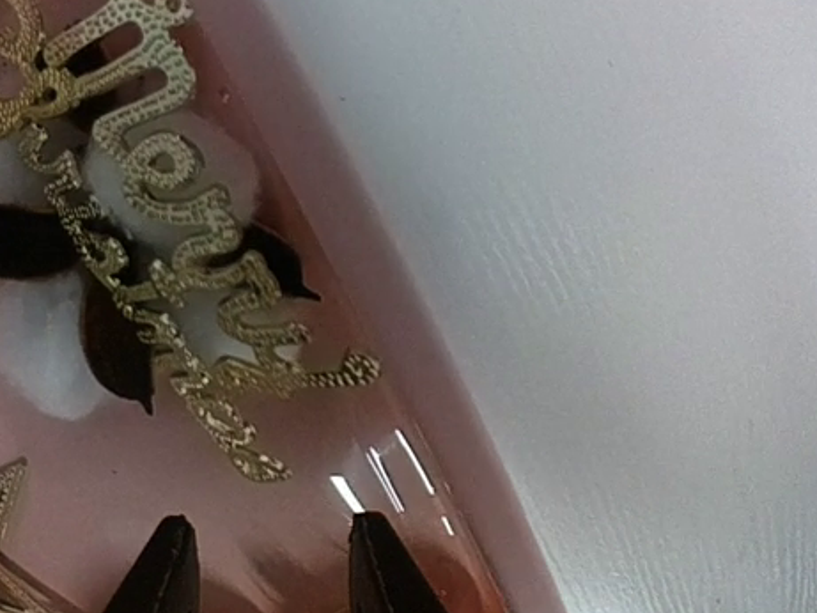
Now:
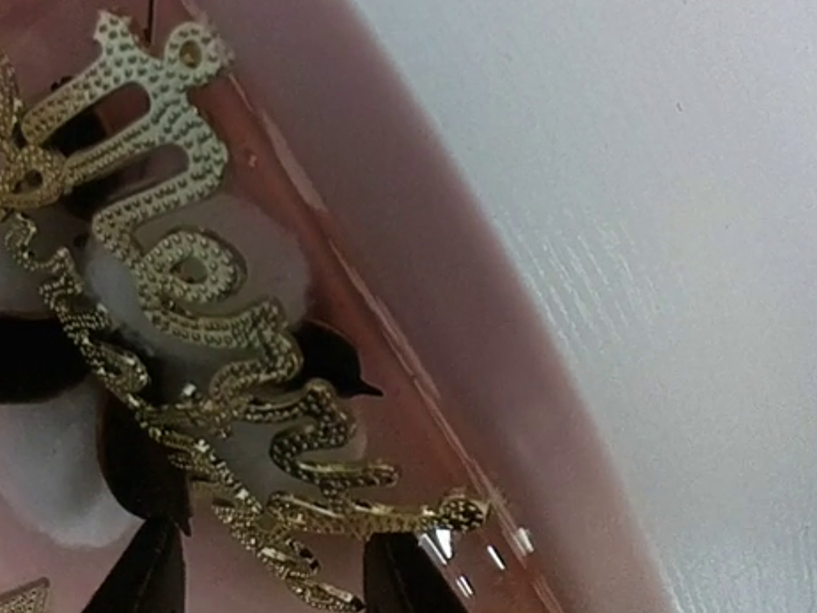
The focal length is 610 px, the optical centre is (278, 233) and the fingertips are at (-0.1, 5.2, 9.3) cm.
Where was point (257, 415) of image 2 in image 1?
[207, 282]
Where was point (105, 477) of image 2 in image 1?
[84, 353]
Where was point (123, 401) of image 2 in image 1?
[104, 283]
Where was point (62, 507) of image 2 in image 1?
[47, 376]
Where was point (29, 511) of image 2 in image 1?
[18, 378]
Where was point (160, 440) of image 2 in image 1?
[132, 317]
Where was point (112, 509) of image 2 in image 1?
[88, 382]
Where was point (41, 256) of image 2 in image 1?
[49, 158]
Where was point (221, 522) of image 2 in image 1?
[177, 394]
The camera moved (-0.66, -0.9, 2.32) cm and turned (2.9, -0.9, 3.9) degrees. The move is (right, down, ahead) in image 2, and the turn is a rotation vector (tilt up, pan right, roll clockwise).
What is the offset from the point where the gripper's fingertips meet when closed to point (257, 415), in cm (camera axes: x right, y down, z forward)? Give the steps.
Match in image 1: (207, 282)
Lens distortion: small
With the camera's turn undone = (207, 282) rotated by (-2.9, 0.9, -3.9) degrees = (221, 318)
Disparity in y = 318 - 415 = -97 px
Pixels from centre = 318 - 233 = 85 px
Depth = (focal length · move down - pixels from centre · move ahead) / disparity = (610 · (-0.9) - 85 · 2.32) / (-97) = (-549 - 197.2) / (-97) = -746.2 / (-97) = 7.7 cm
Right of the camera = (x - centre x) · depth / focal length = (257 - 278) · 7.7 / 610 = -0.3 cm
Down from the camera = (y - centre y) · depth / focal length = (415 - 233) · 7.7 / 610 = 2.3 cm
From the fingertips = (right, down, depth) - fingertips = (-0.3, 2.3, 7.7) - (-0.1, 5.2, 9.3) = (-0.2, -2.9, -1.6) cm
Would closing now pinch that exact spot? no
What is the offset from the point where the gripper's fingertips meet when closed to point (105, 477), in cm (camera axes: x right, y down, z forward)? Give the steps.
Match in image 1: (84, 353)
Lens distortion: too large to triangulate
Depth by eye ≈ 9.7 cm
Right of the camera ≈ -3.0 cm
Down from the camera ≈ 4.2 cm
From the fingertips = (right, down, depth) - fingertips = (-3.0, 4.2, 9.7) - (-0.1, 5.2, 9.3) = (-2.9, -1.0, 0.4) cm
Would closing now pinch that exact spot? maybe
